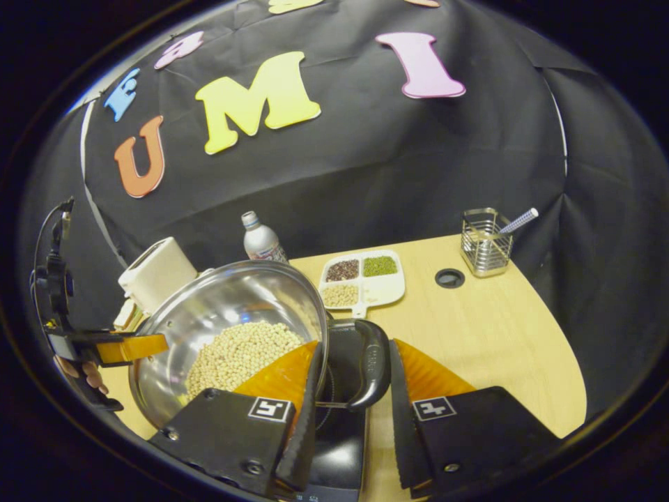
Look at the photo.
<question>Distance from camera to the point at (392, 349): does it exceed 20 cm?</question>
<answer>no</answer>
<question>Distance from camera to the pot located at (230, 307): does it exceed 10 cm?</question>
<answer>yes</answer>
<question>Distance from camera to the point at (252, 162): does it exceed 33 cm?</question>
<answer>yes</answer>
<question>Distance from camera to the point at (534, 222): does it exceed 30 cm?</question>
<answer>yes</answer>
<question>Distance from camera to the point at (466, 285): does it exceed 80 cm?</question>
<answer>no</answer>
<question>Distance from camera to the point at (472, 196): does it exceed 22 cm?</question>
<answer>yes</answer>
